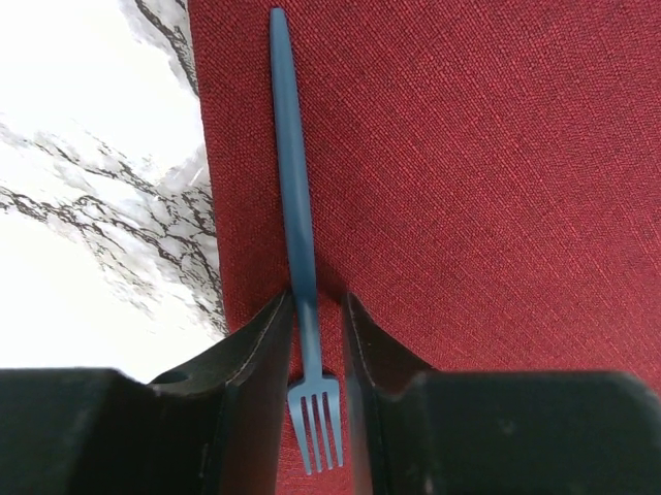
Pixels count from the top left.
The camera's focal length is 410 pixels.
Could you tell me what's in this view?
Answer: A blue fork lies on a dark red cloth over a white marble-patterned surface, with a dark gripper reaching in from the bottom.
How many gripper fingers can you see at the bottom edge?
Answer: There are two gripper fingers.
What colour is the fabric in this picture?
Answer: Dark red
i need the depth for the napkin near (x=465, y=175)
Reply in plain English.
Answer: The napkin near (x=465, y=175) sits about 5.4 inches away.
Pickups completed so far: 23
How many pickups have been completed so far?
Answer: So far, 23 pickups have been completed.
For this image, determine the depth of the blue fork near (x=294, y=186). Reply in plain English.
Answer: The camera is 4.9 inches from the blue fork near (x=294, y=186).
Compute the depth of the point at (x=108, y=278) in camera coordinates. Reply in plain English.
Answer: About 5.4 inches from the camera.
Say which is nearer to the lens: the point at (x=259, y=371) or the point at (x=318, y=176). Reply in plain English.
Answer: The point at (x=259, y=371) sits closer.
